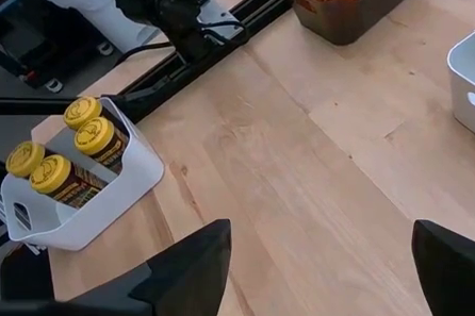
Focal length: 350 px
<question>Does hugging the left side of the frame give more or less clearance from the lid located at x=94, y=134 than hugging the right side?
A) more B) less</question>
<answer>B) less</answer>
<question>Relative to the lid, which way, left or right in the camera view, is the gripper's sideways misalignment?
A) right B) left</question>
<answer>A) right</answer>
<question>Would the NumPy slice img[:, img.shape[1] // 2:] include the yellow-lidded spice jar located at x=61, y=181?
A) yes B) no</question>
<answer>B) no</answer>
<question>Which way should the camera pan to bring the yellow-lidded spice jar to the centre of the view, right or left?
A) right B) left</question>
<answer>B) left</answer>
